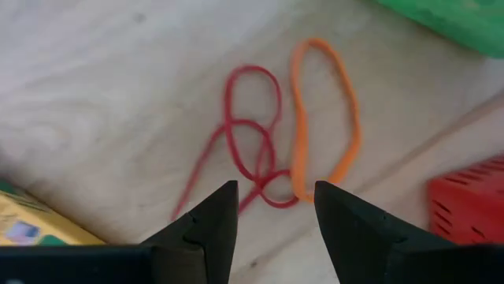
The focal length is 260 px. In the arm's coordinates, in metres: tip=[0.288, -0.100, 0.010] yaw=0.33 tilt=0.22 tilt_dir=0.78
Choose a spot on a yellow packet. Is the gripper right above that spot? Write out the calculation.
Yellow packet: pixel (23, 227)
Spot straight below the gripper: (267, 174)
Gap right in the image ~ -0.106 m
Gap up in the image ~ -0.012 m
Image right, in the arm's axes = (cos(yaw), sin(yaw)) = (cos(0.33), sin(0.33)) = (0.946, 0.324)
Image up, in the arm's axes = (-sin(yaw), cos(yaw)) = (-0.324, 0.946)
Move = gap right * image right + gap up * image up = -0.106 * (0.946, 0.324) + (-0.012) * (-0.324, 0.946) = (-0.096, -0.046) m
Goal = tip + move = (0.288, -0.100) + (-0.096, -0.046) = (0.192, -0.146) m
Distance to move = sqrt((-0.096)**2 + (-0.046)**2) = 0.106 m
Lined up (within 0.02 m)? 0.106 >= 0.02, so no
